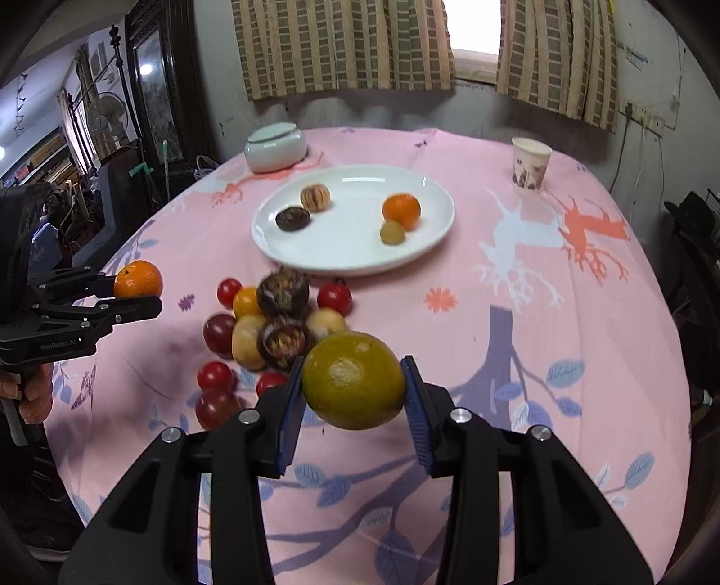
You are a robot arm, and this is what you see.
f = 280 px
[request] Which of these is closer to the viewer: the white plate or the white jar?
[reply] the white plate
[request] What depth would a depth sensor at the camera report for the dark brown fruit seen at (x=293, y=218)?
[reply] approximately 13.3 inches
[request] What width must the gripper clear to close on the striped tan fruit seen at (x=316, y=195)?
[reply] approximately 1.7 inches
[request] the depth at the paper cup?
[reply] approximately 12.9 inches
